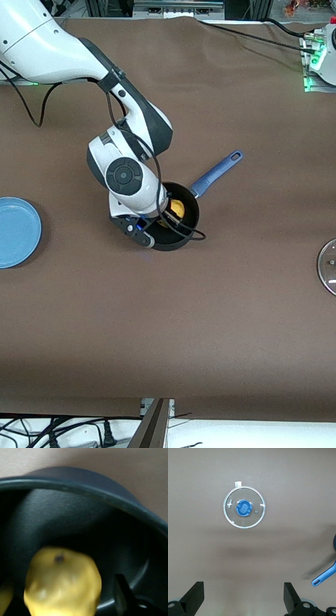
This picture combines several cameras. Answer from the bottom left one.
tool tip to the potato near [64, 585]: 0.033 meters
